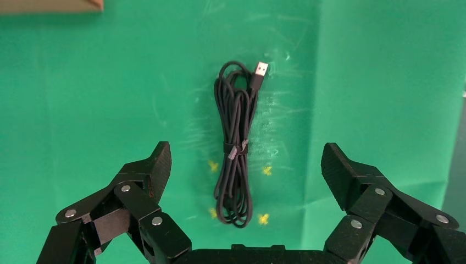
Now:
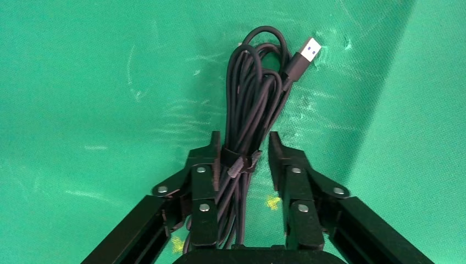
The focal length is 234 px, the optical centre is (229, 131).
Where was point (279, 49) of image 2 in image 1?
[243, 72]
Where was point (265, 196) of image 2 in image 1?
[261, 167]
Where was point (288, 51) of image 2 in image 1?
[249, 72]
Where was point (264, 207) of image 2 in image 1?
[262, 175]
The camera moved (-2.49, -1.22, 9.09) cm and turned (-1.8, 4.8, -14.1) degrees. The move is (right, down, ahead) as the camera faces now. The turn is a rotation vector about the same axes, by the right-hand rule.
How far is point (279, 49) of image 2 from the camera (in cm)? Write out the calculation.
Same point in image 1: (243, 72)
Lens distortion: small
Corrected for the turn = (243, 72) rotated by (1.8, -4.8, 14.1) degrees = (239, 67)
Disparity in x = 239 - 279 = -40 px
Pixels from centre = 239 - 229 = 10 px
Depth = (focal length * move right - pixels from centre * move ahead) / disparity = (234 * (-2.49) - 10 * 9.09) / (-40) = (-582.66 - 90.9) / (-40) = -673.56 / (-40) = 16.8 cm
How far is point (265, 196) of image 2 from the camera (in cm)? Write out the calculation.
Same point in image 1: (261, 167)
Lens distortion: small
Corrected for the turn = (261, 167) rotated by (1.8, -4.8, 14.1) degrees = (233, 164)
Disparity in x = 233 - 265 = -32 px
Pixels from centre = 233 - 229 = 4 px
Depth = (focal length * move right - pixels from centre * move ahead) / disparity = (234 * (-2.49) - 4 * 9.09) / (-32) = (-582.66 - 36.36) / (-32) = -619.02 / (-32) = 19.3 cm
